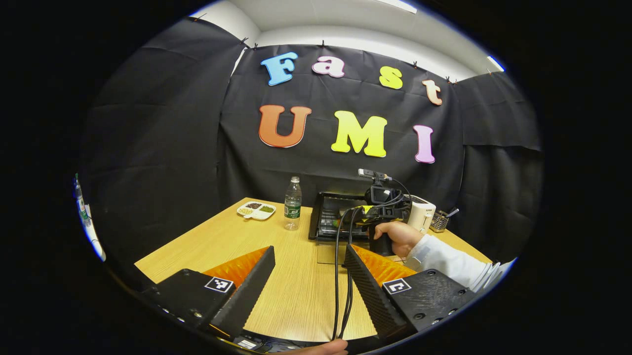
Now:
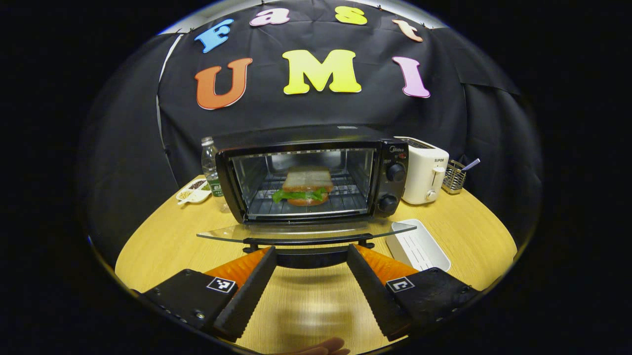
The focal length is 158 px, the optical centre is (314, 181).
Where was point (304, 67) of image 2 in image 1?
[349, 129]
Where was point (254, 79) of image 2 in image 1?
[310, 130]
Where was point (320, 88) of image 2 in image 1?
[357, 151]
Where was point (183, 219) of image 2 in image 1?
[247, 229]
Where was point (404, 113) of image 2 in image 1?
[413, 176]
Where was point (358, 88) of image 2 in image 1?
[384, 154]
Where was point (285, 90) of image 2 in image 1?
[332, 147]
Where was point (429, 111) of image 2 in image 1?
[432, 173]
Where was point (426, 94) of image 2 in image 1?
[432, 160]
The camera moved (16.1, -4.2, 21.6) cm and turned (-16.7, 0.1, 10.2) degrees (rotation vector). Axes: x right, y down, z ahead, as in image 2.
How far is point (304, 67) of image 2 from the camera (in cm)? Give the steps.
Match in image 1: (349, 129)
Lens distortion: too large to triangulate
Depth ≈ 49.7 cm
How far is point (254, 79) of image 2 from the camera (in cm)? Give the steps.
Match in image 1: (310, 130)
Lens distortion: too large to triangulate
Depth ≈ 50.4 cm
